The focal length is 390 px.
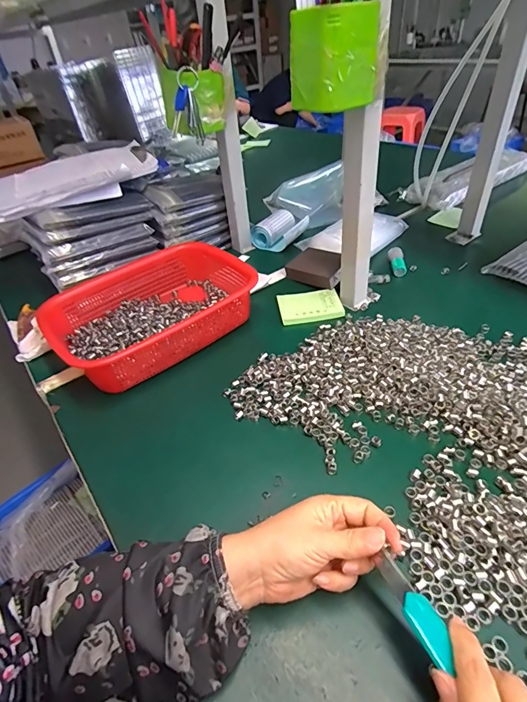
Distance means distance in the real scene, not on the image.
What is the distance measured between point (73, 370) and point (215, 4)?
56.9 centimetres

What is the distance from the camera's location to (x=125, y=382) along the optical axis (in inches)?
20.22

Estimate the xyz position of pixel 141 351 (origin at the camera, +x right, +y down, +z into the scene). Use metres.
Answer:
(-0.153, 0.001, 0.493)

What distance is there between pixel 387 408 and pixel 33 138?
1450 millimetres

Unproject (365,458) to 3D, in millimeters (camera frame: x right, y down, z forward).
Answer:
(106, 112, 410)

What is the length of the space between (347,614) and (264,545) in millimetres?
95

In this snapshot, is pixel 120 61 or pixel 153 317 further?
pixel 120 61

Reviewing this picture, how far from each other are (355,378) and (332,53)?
338 millimetres

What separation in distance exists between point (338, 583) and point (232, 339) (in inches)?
14.42

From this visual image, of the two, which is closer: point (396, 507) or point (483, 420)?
point (396, 507)

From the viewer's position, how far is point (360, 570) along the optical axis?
29.2 centimetres

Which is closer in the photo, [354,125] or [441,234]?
[354,125]

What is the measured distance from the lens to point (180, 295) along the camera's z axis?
0.697 metres

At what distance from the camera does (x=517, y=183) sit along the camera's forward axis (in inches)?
39.65

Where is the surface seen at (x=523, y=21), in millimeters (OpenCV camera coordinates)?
(371, -471, 563)

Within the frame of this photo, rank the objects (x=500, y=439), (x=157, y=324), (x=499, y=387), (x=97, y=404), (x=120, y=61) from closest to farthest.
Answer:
(x=500, y=439), (x=499, y=387), (x=97, y=404), (x=157, y=324), (x=120, y=61)

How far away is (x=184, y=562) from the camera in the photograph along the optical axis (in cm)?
28.0

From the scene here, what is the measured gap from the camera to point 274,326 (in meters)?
0.604

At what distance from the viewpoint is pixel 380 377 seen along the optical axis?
47.6 centimetres

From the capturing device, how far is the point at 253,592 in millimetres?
285

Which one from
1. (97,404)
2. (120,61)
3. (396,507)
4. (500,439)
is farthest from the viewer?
(120,61)

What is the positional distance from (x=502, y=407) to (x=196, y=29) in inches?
25.14

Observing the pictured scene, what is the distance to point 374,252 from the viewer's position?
72.7 cm
